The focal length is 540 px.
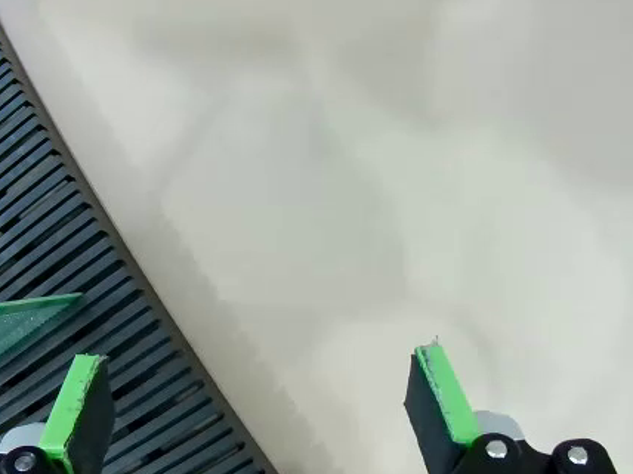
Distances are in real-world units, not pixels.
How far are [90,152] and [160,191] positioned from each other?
43mm

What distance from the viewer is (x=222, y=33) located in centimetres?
25.4

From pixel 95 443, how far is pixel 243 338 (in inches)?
5.19

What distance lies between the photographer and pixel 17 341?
21.9 cm

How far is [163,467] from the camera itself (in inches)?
8.48

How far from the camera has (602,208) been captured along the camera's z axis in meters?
0.247

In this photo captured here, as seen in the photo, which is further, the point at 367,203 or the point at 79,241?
the point at 367,203

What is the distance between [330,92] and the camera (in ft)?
0.826

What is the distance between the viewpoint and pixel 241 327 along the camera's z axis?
0.797ft

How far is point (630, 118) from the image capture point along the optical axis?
250 millimetres

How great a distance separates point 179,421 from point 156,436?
0.013 m

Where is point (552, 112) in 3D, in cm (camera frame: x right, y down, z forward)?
(12.1, -6.1, 25.1)

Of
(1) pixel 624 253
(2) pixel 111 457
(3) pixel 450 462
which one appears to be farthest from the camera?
(1) pixel 624 253

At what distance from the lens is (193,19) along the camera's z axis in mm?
255

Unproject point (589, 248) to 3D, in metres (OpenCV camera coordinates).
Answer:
(0.137, 0.007, 0.245)

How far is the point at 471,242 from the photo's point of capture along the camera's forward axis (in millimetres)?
246

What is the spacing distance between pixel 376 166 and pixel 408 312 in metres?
0.069

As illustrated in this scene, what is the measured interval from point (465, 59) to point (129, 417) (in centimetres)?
23.3

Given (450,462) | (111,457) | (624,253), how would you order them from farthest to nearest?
1. (624,253)
2. (111,457)
3. (450,462)

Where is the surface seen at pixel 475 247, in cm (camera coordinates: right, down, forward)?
(7.5, 0.5, 24.6)

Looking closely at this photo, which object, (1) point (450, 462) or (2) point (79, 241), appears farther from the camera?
(2) point (79, 241)

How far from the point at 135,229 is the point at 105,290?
0.120ft

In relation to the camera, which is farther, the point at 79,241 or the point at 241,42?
the point at 241,42
